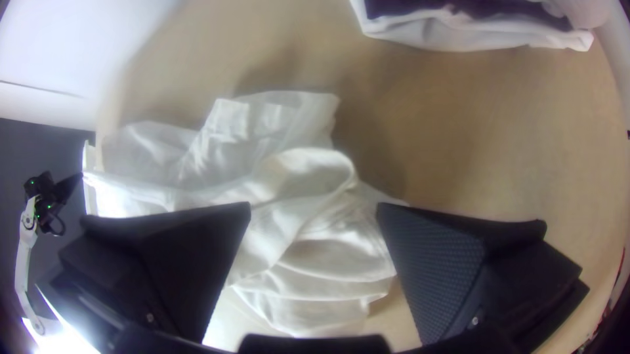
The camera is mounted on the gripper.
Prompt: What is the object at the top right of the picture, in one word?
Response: Fabric

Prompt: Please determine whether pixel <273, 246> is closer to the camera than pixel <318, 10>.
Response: yes

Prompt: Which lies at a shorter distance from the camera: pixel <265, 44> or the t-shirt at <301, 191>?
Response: t-shirt at <301, 191>

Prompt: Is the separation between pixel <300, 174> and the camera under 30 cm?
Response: yes

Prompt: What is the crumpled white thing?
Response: It is a piece of white fabric, possibly a garment.

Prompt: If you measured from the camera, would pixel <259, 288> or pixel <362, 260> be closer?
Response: pixel <362, 260>

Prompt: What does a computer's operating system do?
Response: It manages the computer's hardware and lets other programs run on it.

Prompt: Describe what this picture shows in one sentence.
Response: A wrist or hand-held camera looks past two black gripper fingers at a crumpled white cloth on a light brown surface, with more folded fabric at the top and part of a robot arm at the left.

